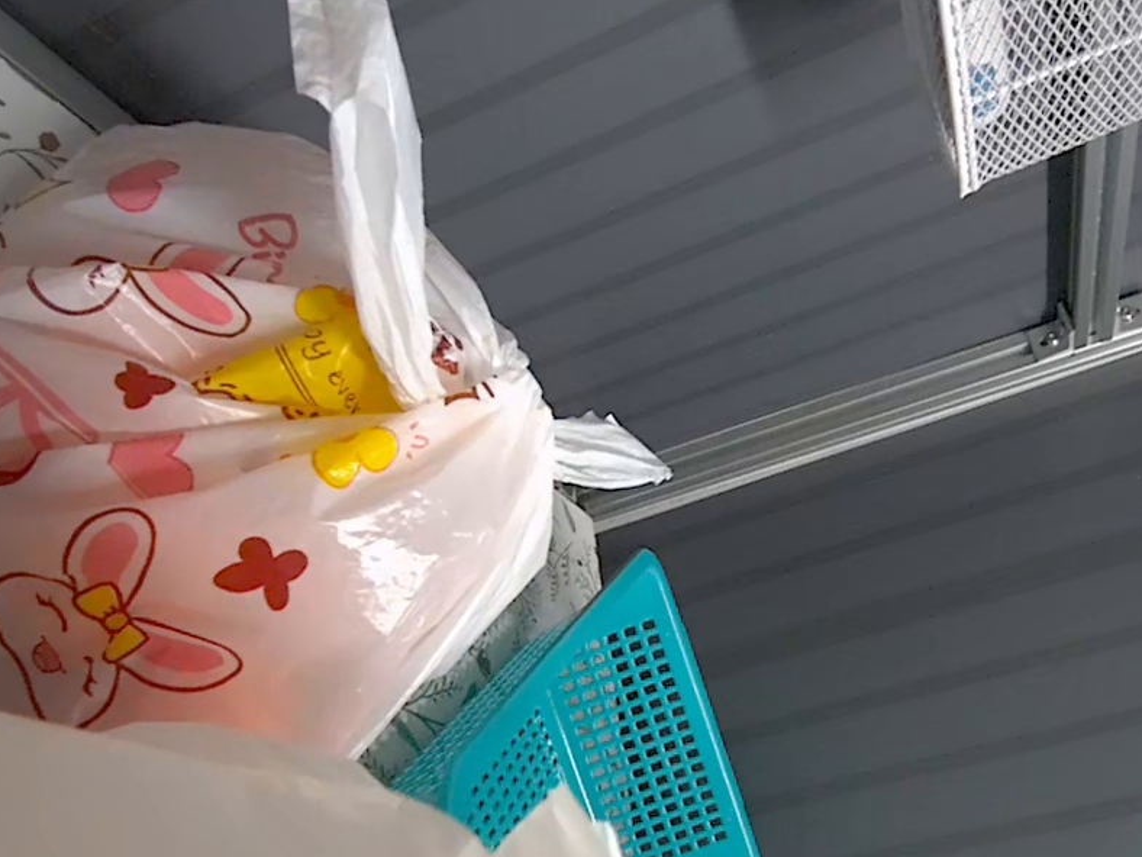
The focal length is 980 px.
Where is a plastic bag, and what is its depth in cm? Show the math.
Pixel: (236, 456)
Opposite edges: (40, 187), (461, 648)
Size in the image = √((461 − 40)² + (648 − 187)²) = 624 px
Physical size ≈ 20.9 cm
Depth = focal length × physical size / size in the image = 980 × 20.9 / 624 = 32.8 cm
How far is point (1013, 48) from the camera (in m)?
0.363
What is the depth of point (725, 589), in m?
0.862
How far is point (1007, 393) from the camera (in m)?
0.812
